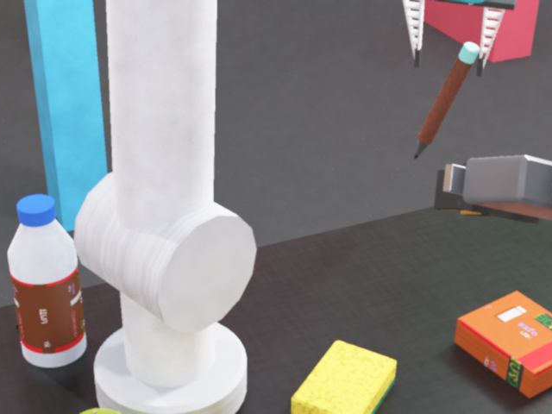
Find the depth of the box @ 523,343. Don't use digits.
eight hundred twenty-one millimetres

Of the bottle @ 46,286 and the surface at 161,222, which lies nearer to the camera?
the surface at 161,222

For this image, is the camera closer to the marker @ 447,96 or not, when compared with the surface at 353,180? Answer yes or no.
yes

How far into the scene is the surface at 112,326, counting from the camera? Don't use digits.
eight hundred seventy-six millimetres

depth from camera for the surface at 202,224
Don't use digits.
six hundred seventy-three millimetres

What's the as-the-crow-flies distance from the box @ 523,343 to the bottle @ 46,286? Don't use digits.
four hundred three millimetres

